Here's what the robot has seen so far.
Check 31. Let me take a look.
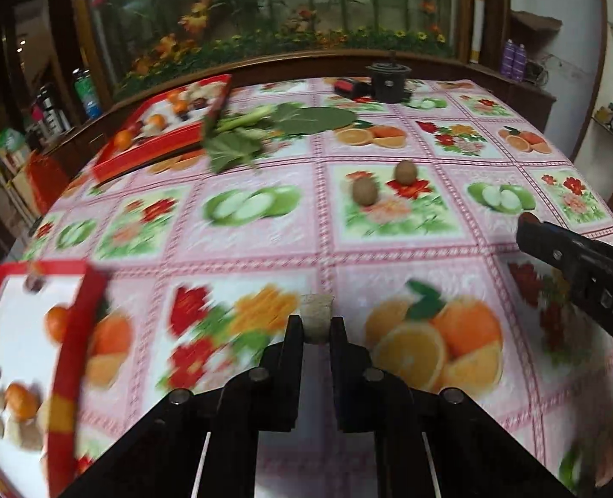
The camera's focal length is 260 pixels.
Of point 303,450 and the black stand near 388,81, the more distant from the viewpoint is the black stand near 388,81.
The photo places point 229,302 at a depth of sixteen centimetres.
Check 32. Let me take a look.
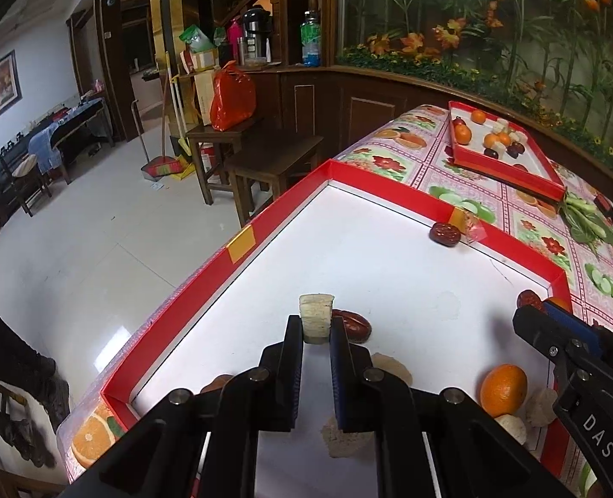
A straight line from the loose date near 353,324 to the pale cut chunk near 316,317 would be four centimetres long.
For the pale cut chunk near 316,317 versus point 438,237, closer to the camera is the pale cut chunk near 316,317.
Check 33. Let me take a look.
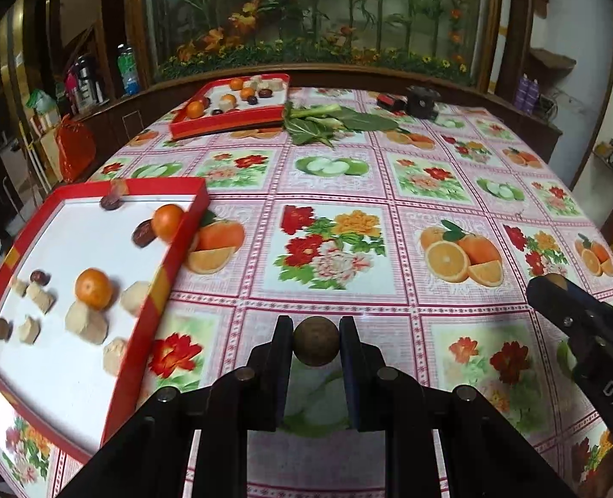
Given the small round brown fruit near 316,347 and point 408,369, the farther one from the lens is point 408,369.
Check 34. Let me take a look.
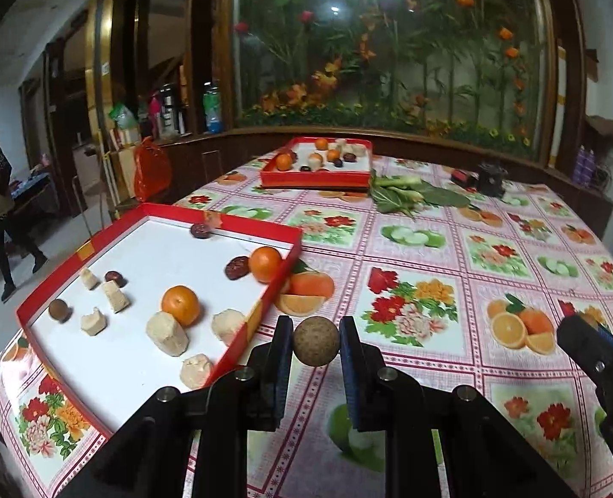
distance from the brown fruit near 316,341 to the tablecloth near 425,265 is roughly twenty-one centimetres
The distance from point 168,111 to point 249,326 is one hundred eighty-five centimetres.
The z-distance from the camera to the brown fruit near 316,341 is eleven centimetres.
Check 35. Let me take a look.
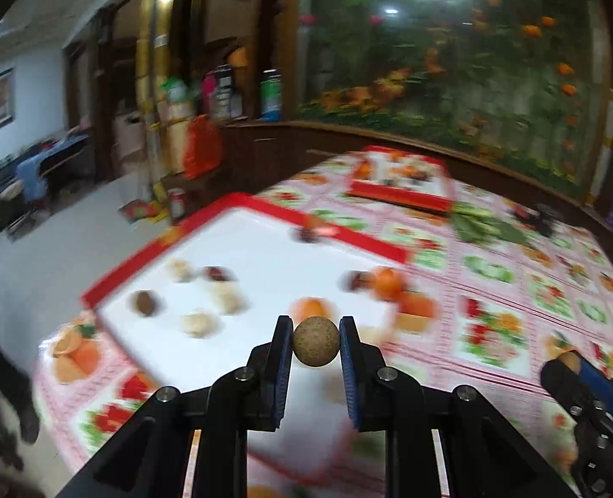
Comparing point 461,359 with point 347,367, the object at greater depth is point 461,359.
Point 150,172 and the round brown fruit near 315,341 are two hundred twenty-seven centimetres apart.
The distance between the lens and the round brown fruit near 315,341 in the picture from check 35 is eleven centimetres.
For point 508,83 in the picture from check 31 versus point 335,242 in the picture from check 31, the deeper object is point 508,83 in the picture from check 31.
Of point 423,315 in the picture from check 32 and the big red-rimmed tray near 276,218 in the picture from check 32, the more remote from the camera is the big red-rimmed tray near 276,218 in the picture from check 32.
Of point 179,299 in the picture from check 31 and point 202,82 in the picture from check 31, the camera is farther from point 202,82 in the picture from check 31.
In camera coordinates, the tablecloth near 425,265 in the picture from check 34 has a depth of twenty-seven centimetres.
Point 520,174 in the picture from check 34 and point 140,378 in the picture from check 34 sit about one hundred fifty-six centimetres from each other.
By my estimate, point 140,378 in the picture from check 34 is fifteen centimetres from the camera.
